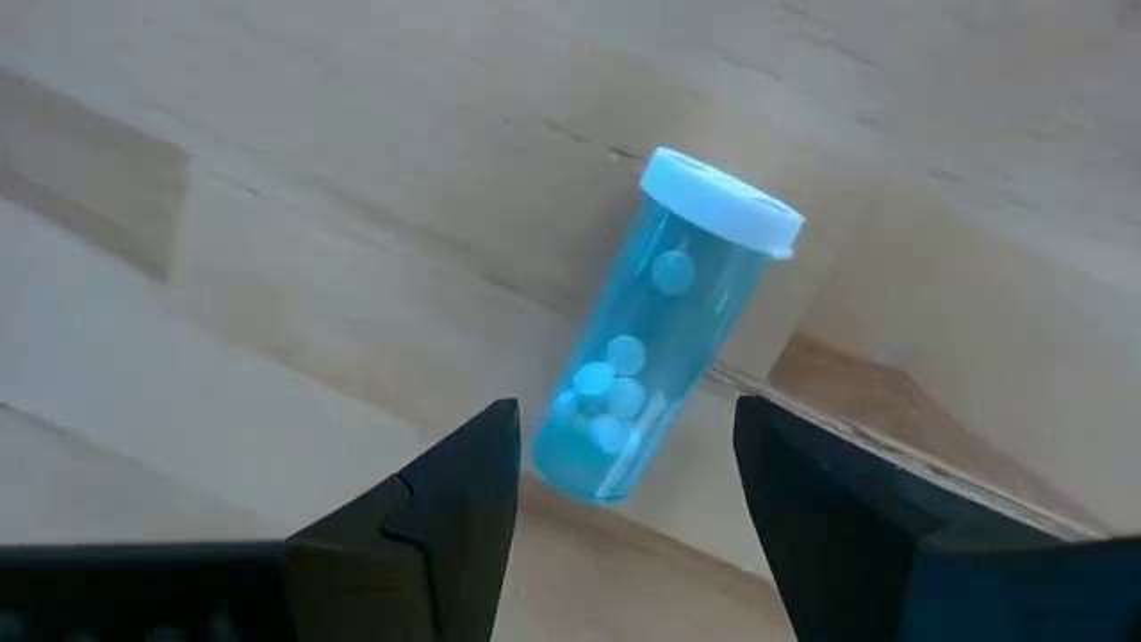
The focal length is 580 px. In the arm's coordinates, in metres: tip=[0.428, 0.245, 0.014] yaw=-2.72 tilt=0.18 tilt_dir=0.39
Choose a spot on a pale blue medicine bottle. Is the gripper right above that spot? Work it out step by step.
Pale blue medicine bottle: pixel (660, 339)
Spot straight below the gripper: (638, 419)
Offset right in the image ~ 0.004 m
Offset up in the image ~ 0.016 m
Image right, in the arm's axes = (cos(yaw), sin(yaw)) = (cos(-2.72), sin(-2.72)) = (-0.912, -0.409)
Image up, in the arm's axes = (-sin(yaw), cos(yaw)) = (0.409, -0.912)
Move = offset right * image right + offset up * image up = 0.004 * (-0.912, -0.409) + 0.016 * (0.409, -0.912) = (0.003, -0.016) m
New position = tip + move = (0.428, 0.245) + (0.003, -0.016) = (0.431, 0.229) m
Length of the move = sqrt(0.003**2 + (-0.016)**2) = 0.016 m
Lined up (within 0.02 m)? 0.016 < 0.02, so yes
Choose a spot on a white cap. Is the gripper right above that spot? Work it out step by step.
White cap: pixel (724, 197)
Spot straight below the gripper: (638, 419)
Offset right in the image ~ 0.013 m
Offset up in the image ~ 0.043 m
Image right, in the arm's axes = (cos(yaw), sin(yaw)) = (cos(-2.72), sin(-2.72)) = (-0.912, -0.409)
Image up, in the arm's axes = (-sin(yaw), cos(yaw)) = (0.409, -0.912)
Move = offset right * image right + offset up * image up = 0.013 * (-0.912, -0.409) + 0.043 * (0.409, -0.912) = (0.006, -0.045) m
New position = tip + move = (0.428, 0.245) + (0.006, -0.045) = (0.434, 0.200) m
Length of the move = sqrt(0.006**2 + (-0.045)**2) = 0.045 m
Lined up (within 0.02 m)? 0.045 >= 0.02, so no
